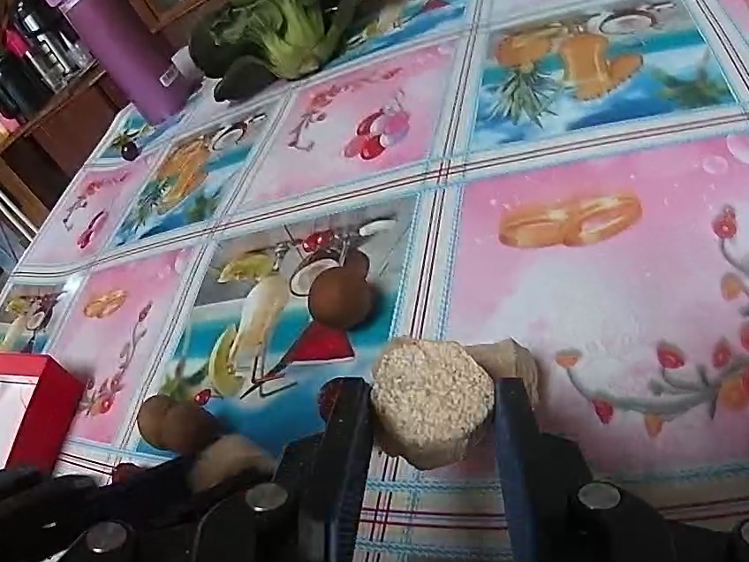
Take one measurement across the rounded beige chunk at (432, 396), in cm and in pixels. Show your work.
True size ≈ 2.9 cm
Endpoints: (432, 341), (432, 467)
Apparent size = 467 - 341 = 126 px
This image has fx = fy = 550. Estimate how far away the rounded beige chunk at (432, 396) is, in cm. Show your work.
Distance = focal length * true size / apparent size = 550 * 2.9 / 126 = 12.7 cm
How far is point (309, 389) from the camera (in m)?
0.195
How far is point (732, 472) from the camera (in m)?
0.118
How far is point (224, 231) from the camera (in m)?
0.295
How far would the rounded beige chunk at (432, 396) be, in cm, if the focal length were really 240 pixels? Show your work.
Distance = focal length * true size / apparent size = 240 * 2.9 / 126 = 5.5 cm
